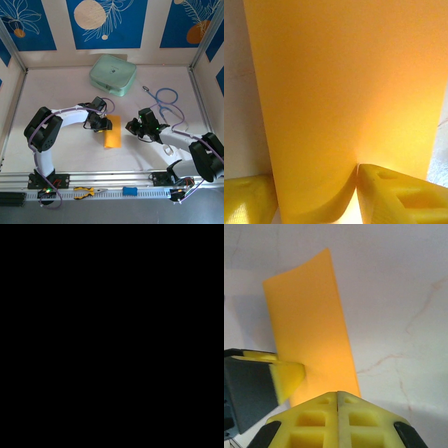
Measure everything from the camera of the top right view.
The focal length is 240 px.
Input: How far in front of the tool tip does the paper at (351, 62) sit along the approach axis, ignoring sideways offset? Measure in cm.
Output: The paper at (351, 62) is 0.7 centimetres ahead.
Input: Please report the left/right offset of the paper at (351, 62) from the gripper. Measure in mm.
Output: Just about 15 millimetres to the right.
